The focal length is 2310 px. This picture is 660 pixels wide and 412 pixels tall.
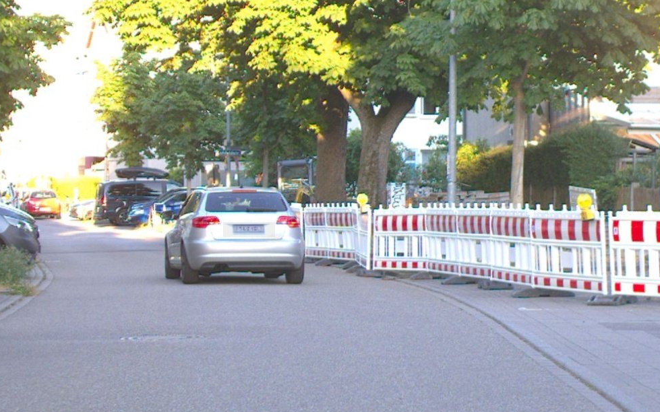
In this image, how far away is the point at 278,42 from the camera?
172 ft

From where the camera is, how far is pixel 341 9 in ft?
175

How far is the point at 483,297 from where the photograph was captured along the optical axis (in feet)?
98.2

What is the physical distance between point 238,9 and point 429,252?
72.7ft

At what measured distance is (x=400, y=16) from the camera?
52.6 meters

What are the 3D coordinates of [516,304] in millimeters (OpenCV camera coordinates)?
(2267, 1201, 28189)

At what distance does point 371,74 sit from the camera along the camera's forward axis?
2058 inches

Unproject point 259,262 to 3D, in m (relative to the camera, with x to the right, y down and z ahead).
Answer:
(-0.99, 0.78, 32.23)

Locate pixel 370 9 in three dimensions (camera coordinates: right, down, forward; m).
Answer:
(0.92, -4.45, 52.46)

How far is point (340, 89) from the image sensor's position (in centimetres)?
5600

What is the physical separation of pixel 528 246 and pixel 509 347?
976 centimetres

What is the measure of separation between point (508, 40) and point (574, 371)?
18721 millimetres

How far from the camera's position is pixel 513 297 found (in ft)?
97.8

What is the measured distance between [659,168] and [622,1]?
14184 mm

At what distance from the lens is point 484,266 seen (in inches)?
1316

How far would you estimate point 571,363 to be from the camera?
64.3 feet

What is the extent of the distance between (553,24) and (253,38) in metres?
23.3
